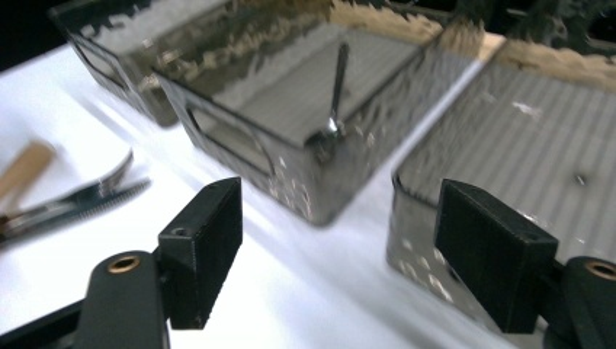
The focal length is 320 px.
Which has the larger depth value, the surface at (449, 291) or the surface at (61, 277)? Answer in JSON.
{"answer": "surface at (61, 277)"}
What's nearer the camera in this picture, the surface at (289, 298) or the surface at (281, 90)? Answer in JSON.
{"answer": "surface at (289, 298)"}
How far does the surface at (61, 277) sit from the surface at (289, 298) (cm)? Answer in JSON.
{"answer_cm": 15.8}
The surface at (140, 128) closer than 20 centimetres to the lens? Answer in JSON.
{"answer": false}
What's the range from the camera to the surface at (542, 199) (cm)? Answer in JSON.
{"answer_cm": 20.5}
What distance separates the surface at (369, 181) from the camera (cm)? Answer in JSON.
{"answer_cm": 23.1}
